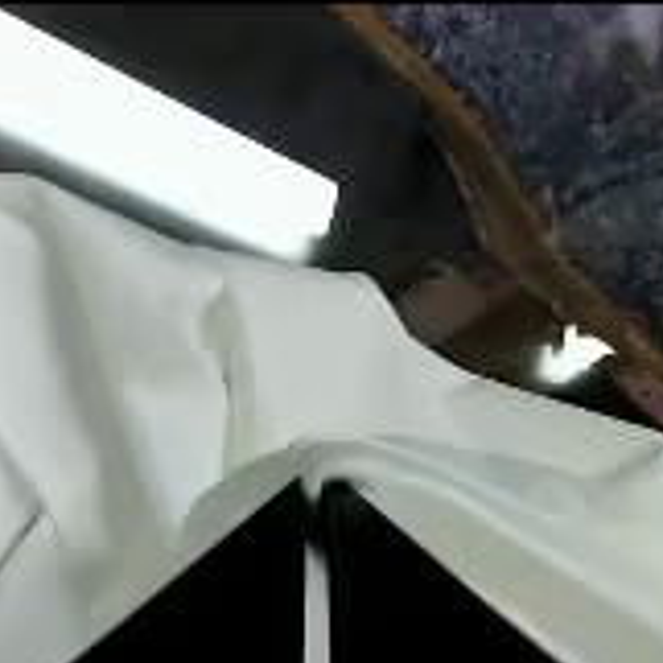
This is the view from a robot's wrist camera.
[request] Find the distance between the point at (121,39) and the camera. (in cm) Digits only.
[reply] 36.0
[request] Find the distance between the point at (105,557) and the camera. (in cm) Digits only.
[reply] 35.6
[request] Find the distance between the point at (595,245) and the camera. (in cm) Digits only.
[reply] 52.1
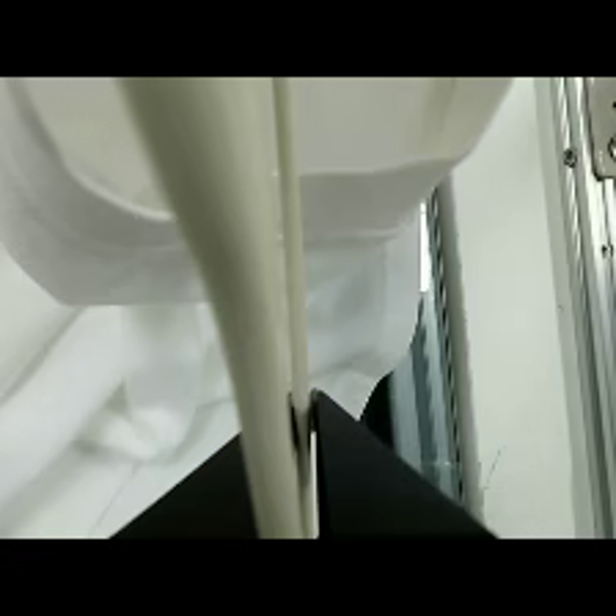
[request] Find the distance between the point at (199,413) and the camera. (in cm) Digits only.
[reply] 28.6
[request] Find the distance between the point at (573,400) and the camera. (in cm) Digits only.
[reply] 36.0
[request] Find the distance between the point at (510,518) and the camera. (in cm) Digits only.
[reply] 34.4
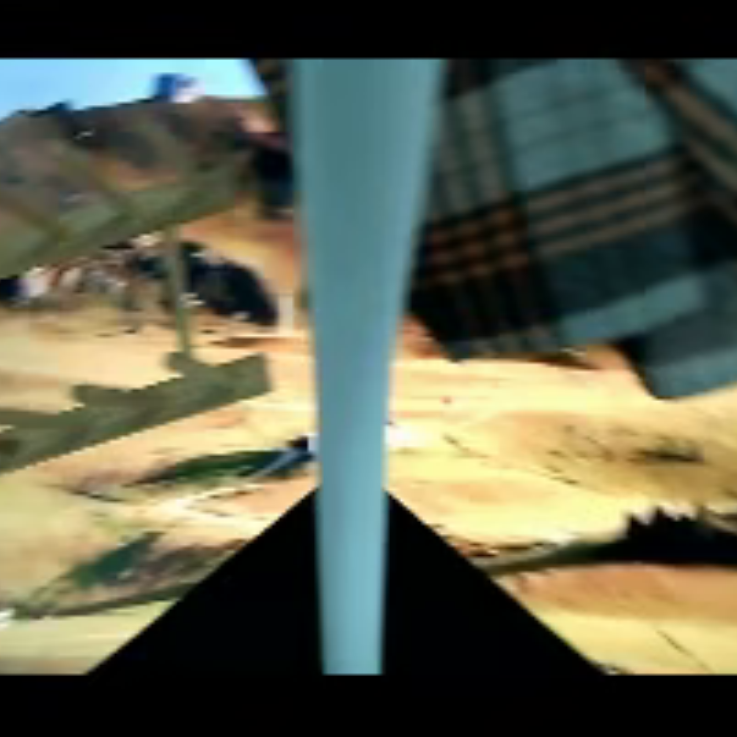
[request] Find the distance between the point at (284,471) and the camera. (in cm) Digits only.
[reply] 43.0
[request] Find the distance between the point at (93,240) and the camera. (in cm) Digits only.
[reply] 42.1
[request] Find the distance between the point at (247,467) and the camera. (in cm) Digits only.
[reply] 43.2
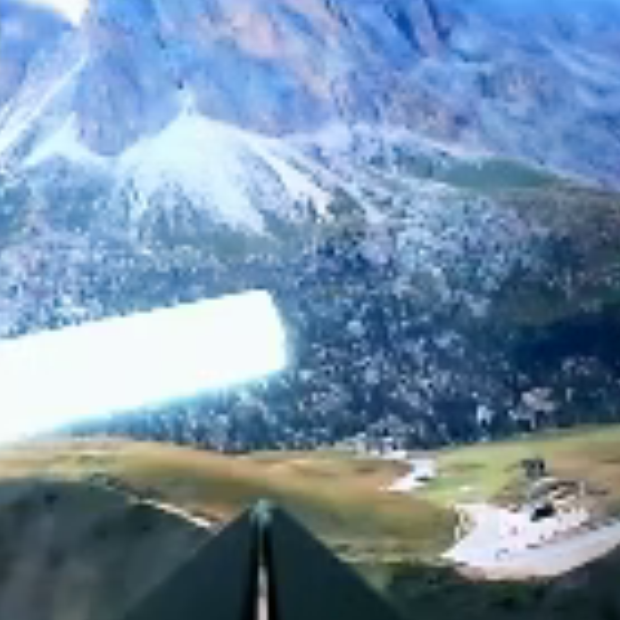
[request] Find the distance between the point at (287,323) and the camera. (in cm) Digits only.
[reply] 75.2
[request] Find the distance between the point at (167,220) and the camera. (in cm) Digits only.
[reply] 74.4
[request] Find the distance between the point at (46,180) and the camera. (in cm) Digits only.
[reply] 71.6
